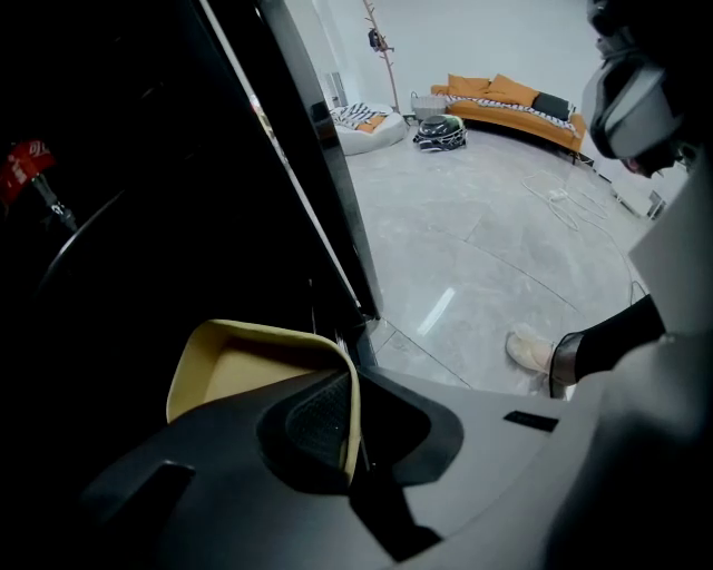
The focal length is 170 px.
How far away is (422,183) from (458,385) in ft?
3.03

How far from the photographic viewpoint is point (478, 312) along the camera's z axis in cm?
39.4

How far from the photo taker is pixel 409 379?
361mm

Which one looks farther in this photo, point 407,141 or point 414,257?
point 407,141

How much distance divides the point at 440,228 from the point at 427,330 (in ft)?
1.31

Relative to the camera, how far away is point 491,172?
0.74 metres

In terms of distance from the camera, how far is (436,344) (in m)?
0.39

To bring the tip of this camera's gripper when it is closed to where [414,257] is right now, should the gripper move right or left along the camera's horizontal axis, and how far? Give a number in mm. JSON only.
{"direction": "right", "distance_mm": 189}

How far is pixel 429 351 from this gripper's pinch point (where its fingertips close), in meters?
0.34

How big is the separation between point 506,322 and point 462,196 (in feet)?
2.00

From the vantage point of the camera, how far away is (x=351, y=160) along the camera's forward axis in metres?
1.24

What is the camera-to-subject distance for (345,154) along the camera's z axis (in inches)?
52.65

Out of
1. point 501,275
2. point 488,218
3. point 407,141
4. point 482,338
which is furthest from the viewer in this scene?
point 407,141

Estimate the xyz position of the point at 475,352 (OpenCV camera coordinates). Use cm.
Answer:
(29.3, 16.7, 34.7)

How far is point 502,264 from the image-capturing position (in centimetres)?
44.1

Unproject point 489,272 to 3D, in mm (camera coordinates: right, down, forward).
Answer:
(415, -40, 443)

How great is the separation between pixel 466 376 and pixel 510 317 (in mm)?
208

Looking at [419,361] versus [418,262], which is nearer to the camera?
[419,361]

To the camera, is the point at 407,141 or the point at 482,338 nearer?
the point at 482,338

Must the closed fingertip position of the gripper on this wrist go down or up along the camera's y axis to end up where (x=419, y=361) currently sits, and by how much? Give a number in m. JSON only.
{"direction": "down", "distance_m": 0.134}

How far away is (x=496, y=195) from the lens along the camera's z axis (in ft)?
2.04

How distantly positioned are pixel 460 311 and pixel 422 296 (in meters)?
0.11

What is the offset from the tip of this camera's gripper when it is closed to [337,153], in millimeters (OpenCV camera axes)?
(-26, -179, 25)

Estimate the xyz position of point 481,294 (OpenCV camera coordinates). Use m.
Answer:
(0.360, 0.027, 0.416)

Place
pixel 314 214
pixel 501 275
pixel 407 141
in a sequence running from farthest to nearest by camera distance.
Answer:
pixel 407 141 > pixel 501 275 > pixel 314 214

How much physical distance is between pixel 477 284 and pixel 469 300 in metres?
0.06

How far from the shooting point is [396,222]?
0.66 meters
